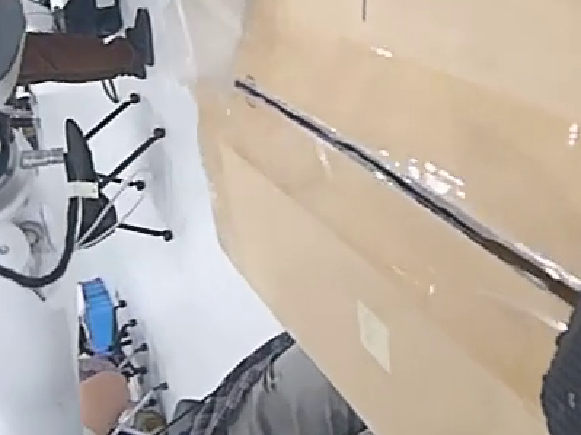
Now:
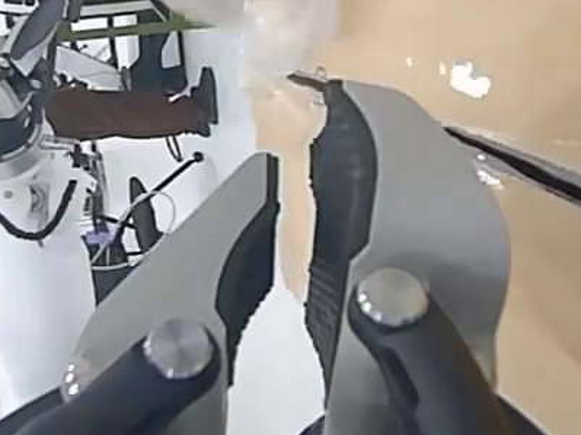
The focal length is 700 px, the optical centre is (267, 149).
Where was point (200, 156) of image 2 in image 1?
[136, 97]
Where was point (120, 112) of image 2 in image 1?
[54, 55]
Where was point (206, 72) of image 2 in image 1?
[141, 13]
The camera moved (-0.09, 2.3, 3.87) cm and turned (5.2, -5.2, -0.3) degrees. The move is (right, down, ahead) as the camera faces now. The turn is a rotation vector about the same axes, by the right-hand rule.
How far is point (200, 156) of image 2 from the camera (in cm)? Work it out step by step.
Same point in image 1: (136, 97)
Lens distortion: small
Corrected for the turn = (136, 97) rotated by (-5.2, 5.2, 0.3) degrees = (201, 160)
Disparity in y = 160 - 156 = 4 px, too small to triangulate
Depth ~ 373.9 cm
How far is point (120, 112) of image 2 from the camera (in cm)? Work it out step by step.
Same point in image 1: (54, 55)
Lens distortion: small
Corrected for the turn = (54, 55) rotated by (-5.2, 5.2, 0.3) degrees = (123, 120)
Disparity in y = 120 - 112 = 8 px, too small to triangulate
Depth ~ 328.1 cm
